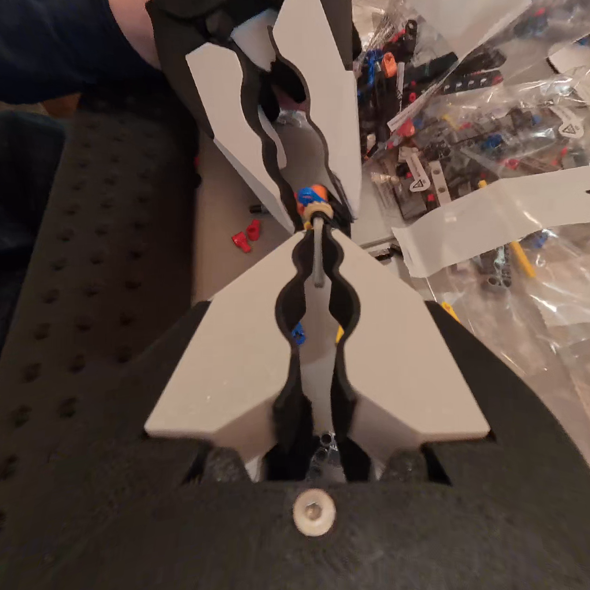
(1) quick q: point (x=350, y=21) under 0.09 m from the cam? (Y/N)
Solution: N
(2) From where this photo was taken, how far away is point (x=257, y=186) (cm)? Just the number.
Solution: 17.2
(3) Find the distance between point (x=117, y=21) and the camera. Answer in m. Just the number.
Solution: 0.252
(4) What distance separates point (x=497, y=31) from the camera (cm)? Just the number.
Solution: 17.8
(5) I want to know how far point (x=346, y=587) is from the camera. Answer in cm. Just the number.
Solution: 4.6
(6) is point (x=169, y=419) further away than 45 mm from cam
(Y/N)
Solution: Y
